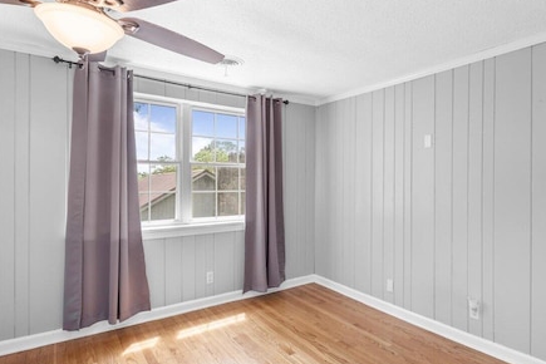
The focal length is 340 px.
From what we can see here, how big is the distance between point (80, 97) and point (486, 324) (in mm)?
3835

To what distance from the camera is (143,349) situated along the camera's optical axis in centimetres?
281

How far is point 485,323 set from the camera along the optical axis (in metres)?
2.54

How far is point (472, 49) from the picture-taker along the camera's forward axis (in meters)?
2.55

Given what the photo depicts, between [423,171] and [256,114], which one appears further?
[256,114]

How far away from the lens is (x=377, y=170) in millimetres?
3592

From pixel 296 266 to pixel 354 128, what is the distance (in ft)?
6.19

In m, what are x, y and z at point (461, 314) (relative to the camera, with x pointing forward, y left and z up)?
(2.71, -1.62, -1.14)

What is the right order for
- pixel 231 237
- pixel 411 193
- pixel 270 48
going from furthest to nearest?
pixel 231 237 > pixel 411 193 > pixel 270 48

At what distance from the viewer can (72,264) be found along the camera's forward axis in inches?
117

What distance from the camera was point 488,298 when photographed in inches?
99.8

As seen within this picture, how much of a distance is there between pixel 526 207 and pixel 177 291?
10.6 ft

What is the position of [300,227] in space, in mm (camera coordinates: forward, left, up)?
(4355, -381, -601)

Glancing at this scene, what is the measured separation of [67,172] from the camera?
3043 mm

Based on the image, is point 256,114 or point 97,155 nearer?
point 97,155

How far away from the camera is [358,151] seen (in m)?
3.84

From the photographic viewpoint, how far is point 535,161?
228 centimetres

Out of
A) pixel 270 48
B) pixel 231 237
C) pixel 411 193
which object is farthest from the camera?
pixel 231 237

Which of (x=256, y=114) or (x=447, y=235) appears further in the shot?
(x=256, y=114)

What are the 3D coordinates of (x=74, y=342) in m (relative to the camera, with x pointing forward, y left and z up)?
(2.99, 1.65, -1.35)

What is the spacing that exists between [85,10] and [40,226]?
87.9 inches

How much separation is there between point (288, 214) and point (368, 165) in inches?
47.1

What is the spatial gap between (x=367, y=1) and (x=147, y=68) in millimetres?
2240
